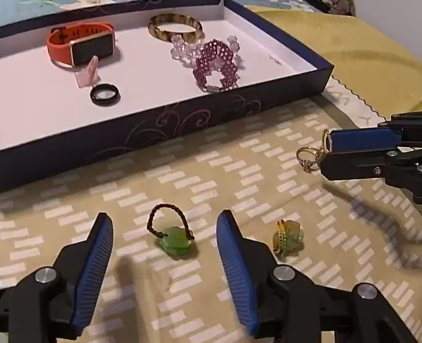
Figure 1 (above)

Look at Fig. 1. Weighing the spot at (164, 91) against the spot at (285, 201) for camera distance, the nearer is the spot at (285, 201).
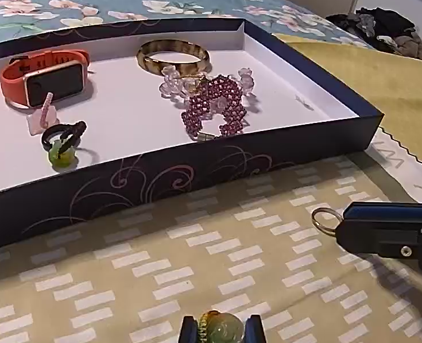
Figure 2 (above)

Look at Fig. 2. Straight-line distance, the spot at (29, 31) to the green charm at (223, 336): 531 mm.
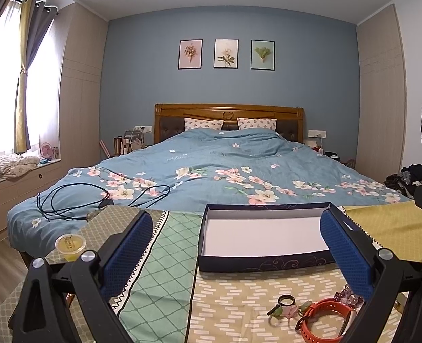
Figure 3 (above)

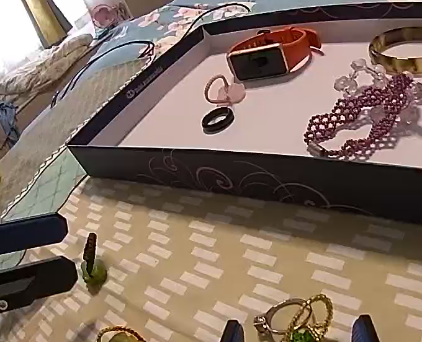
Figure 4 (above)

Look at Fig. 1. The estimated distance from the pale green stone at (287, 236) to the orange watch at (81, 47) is 215 mm.
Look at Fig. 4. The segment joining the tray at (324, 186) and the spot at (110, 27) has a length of 2627 mm.
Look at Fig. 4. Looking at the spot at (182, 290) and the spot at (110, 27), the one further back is the spot at (110, 27).
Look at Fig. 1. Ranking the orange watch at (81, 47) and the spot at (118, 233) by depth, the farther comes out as the orange watch at (81, 47).
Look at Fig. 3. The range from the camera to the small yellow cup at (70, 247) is 264 mm.
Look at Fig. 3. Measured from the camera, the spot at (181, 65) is 2381 mm away.
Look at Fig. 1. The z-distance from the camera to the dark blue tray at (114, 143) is 164 mm.
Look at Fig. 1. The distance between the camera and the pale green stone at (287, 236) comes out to 152 mm.
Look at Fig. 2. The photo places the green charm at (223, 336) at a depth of 116 mm.
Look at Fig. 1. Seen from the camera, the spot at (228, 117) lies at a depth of 210 mm.
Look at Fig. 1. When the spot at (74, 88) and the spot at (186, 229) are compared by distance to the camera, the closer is the spot at (186, 229).
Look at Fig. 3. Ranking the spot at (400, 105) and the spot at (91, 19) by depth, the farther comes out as the spot at (91, 19).
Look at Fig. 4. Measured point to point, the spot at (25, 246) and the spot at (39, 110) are 2131 mm apart.
